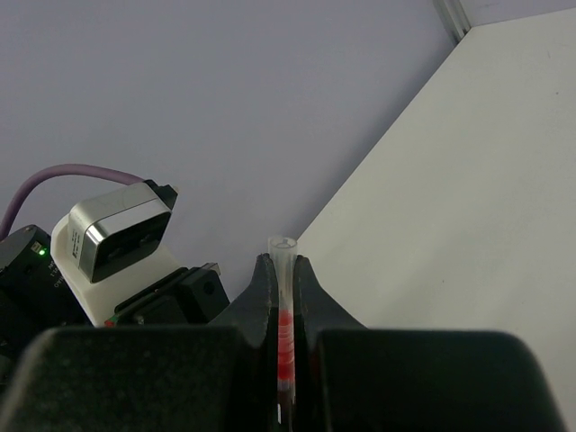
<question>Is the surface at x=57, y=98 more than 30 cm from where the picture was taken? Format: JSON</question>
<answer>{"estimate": true}</answer>
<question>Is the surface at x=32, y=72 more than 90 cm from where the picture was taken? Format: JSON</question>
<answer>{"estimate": false}</answer>
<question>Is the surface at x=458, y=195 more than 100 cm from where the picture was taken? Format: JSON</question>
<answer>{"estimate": false}</answer>
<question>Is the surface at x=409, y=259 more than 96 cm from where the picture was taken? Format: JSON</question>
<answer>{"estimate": false}</answer>
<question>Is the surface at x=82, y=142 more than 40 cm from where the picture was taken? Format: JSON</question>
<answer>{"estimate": true}</answer>
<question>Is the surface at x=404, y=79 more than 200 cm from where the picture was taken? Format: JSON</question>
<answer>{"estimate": false}</answer>
